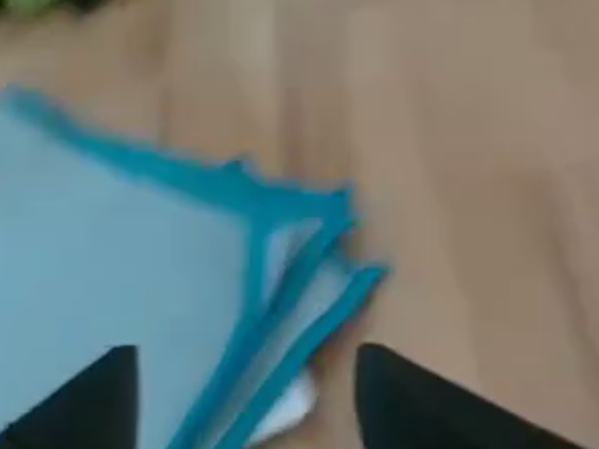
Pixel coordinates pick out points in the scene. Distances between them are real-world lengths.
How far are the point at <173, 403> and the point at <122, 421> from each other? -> 4.1 in
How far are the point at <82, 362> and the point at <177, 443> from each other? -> 1.8 in
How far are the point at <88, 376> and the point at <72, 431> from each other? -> 0.7 in
